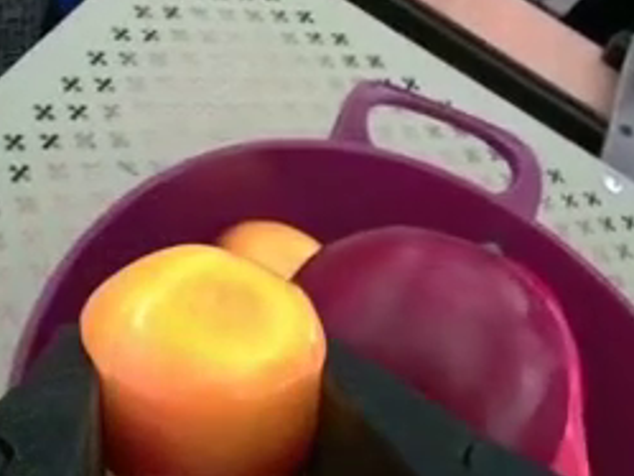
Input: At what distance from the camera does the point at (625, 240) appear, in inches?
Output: About 12.6 in.
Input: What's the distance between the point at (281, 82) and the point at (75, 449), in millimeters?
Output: About 236 mm.
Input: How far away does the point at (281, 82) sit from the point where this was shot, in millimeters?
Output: About 293 mm.
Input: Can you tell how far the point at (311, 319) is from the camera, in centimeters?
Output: About 9.9 cm.
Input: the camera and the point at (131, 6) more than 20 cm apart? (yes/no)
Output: Yes.
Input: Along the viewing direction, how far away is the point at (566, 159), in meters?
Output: About 0.335 m.
